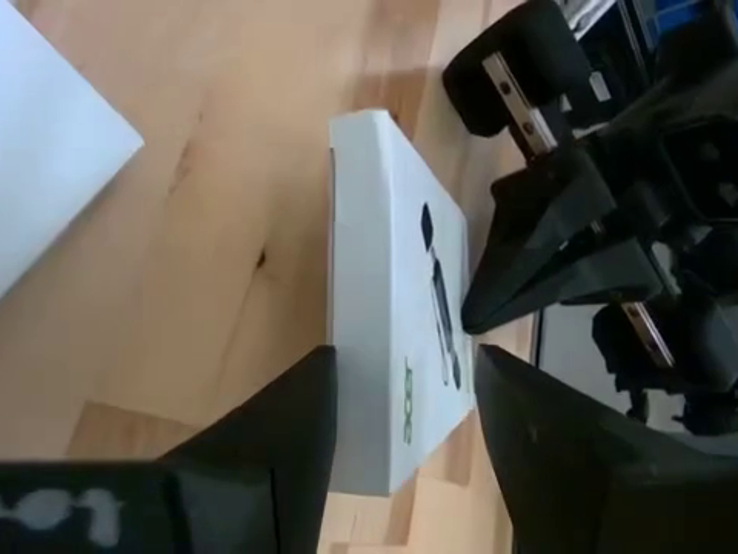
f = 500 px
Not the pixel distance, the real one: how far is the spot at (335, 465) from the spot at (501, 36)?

about 196 millimetres

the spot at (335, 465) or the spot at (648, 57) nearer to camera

the spot at (335, 465)

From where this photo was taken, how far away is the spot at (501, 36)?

about 216 millimetres

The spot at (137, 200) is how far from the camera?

about 125 millimetres

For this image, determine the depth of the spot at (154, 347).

about 125 millimetres

